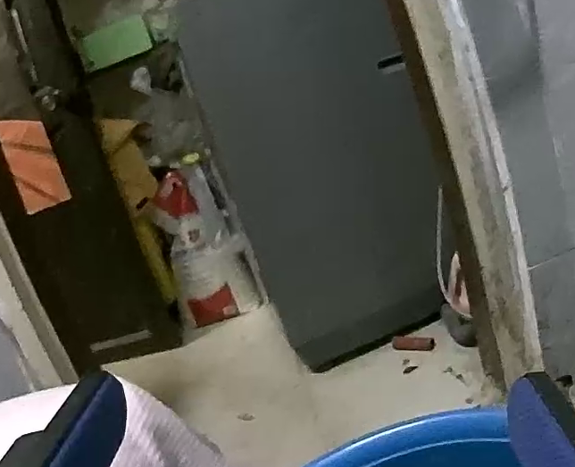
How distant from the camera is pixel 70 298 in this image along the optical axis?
1587 mm

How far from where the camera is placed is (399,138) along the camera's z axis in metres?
1.114

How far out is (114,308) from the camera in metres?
1.611

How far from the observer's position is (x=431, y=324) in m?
1.250

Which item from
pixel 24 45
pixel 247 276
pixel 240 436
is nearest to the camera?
pixel 240 436

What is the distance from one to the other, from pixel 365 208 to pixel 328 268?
149mm

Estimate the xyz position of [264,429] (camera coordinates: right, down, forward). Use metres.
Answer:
(-0.051, 0.416, 1.119)

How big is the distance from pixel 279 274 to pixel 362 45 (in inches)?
19.82

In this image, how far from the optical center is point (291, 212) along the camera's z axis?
1115mm

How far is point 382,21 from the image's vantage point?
3.480ft

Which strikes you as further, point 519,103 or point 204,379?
point 204,379

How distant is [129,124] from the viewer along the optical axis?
5.233 feet

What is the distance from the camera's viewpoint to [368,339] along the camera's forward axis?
1.231 meters

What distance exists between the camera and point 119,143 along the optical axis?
1.587 metres

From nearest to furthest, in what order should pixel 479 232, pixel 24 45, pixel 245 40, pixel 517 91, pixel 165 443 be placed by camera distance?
1. pixel 165 443
2. pixel 517 91
3. pixel 479 232
4. pixel 245 40
5. pixel 24 45

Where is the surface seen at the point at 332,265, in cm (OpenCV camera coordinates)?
(9.5, 6.8, 116.1)

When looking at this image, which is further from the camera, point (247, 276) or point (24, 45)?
point (247, 276)

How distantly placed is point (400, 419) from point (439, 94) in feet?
1.958

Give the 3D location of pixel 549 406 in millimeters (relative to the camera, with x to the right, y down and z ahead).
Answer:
(48, 32, 90)

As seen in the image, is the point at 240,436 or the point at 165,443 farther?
the point at 240,436

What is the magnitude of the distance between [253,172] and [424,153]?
363 millimetres

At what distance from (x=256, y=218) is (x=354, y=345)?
377 mm

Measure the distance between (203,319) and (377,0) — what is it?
1.080 m
